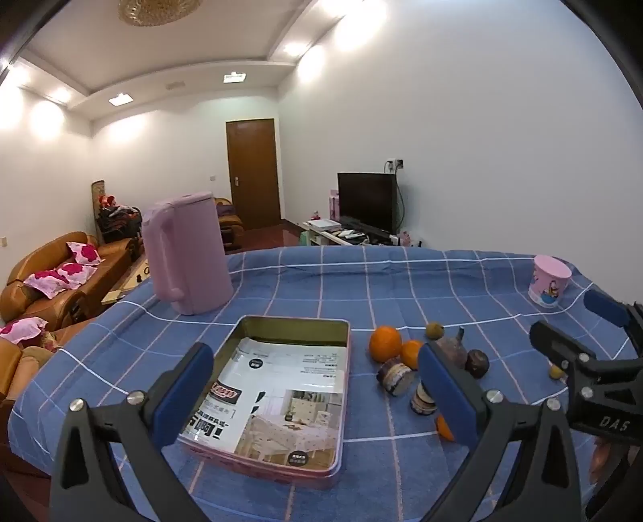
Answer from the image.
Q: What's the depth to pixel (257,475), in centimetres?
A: 15.2 cm
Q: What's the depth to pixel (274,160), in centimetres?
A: 413.2 cm
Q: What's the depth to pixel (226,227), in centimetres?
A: 316.5 cm
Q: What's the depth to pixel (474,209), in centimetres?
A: 114.5 cm
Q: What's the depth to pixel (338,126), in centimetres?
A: 222.2 cm
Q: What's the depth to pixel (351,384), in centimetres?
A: 26.6 cm
